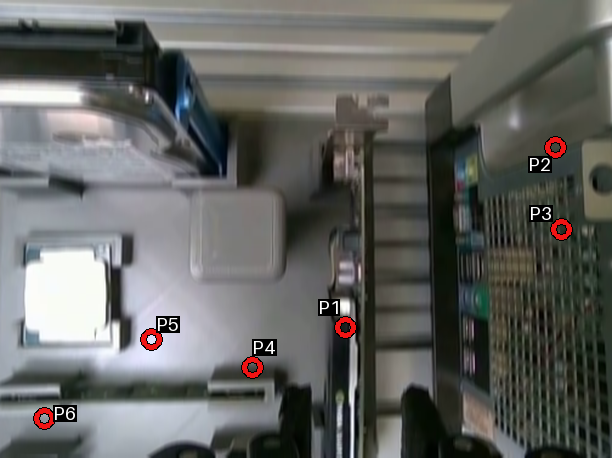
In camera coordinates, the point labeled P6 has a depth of 0.274 metres.
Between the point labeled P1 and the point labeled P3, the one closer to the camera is the point labeled P3.
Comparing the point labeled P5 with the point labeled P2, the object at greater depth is the point labeled P5.
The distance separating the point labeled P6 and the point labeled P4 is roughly 0.121 metres.
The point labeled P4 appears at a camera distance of 0.279 metres.
